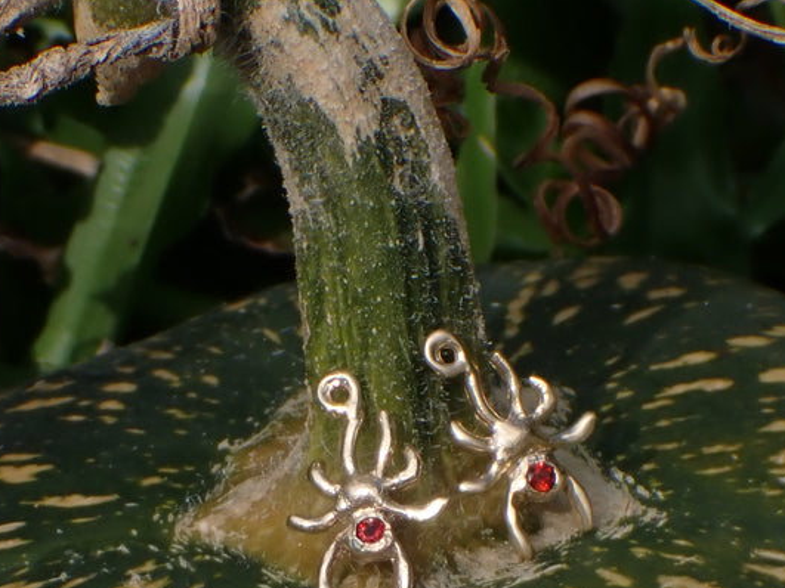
Can you tell how far the pumpkin stem seen at [351, 169] is from the camera? roughly 9 inches
Is the spider earring seen at [362, 497] farther from the camera than the green leaf seen at [142, 204], or is it the other way around? the green leaf
Please check if the green leaf seen at [142, 204]'s width goes beyond 0.9 inches. nope
